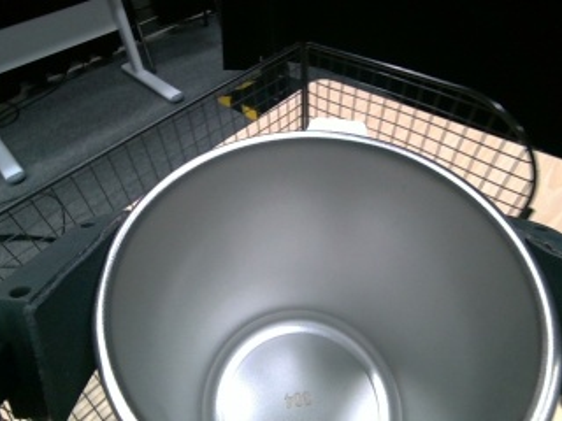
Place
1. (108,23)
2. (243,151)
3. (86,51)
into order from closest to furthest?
(243,151)
(108,23)
(86,51)

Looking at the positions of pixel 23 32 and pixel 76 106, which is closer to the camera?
pixel 23 32

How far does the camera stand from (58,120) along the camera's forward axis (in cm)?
174.8

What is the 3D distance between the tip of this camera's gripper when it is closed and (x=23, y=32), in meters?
1.99

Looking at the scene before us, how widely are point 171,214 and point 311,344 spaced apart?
0.05 m

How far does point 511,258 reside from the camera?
74 mm

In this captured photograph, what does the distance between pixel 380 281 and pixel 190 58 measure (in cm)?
229.0

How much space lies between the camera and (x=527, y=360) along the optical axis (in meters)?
0.07

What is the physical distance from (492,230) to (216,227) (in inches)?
2.40

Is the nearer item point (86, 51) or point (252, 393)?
point (252, 393)

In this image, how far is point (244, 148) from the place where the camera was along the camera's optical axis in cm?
8.9

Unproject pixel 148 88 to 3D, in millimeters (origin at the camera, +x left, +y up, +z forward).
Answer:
(668, 614, 1902)

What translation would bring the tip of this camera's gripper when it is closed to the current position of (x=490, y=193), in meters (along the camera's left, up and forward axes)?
(-0.219, 0.026, 0.301)

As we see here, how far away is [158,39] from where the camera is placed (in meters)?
2.36

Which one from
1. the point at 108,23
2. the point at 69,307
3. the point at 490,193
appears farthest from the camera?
the point at 108,23

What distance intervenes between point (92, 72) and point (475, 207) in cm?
238.6

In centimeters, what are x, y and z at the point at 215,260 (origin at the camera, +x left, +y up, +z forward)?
(1.7, -1.3, 9.5)

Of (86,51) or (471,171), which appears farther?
(86,51)

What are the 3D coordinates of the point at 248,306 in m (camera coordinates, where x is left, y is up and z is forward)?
(0.009, -0.026, 0.104)

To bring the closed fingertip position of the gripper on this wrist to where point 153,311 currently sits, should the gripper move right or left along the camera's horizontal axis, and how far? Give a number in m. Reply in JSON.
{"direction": "left", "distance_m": 0.035}

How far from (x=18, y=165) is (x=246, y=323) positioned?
1.70m

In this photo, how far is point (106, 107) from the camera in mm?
1800

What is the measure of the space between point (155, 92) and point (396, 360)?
1992mm

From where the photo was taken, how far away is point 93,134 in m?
1.65

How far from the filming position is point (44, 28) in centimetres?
162.4

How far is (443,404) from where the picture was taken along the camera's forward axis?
3.28 inches

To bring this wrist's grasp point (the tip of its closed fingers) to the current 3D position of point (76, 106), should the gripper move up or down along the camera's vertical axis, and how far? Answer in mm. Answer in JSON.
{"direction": "up", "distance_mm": 514}
